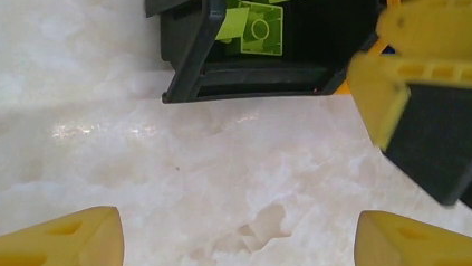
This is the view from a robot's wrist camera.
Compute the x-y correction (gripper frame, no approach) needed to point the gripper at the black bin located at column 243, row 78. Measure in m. The alignment correction needed for the black bin located at column 243, row 78 in gripper coordinates is 0.002 metres to the right and 0.040 metres down.
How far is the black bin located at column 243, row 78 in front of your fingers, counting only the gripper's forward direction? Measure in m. Along where the gripper points, the separation between its tips and the black bin located at column 243, row 78 is 0.150 metres.
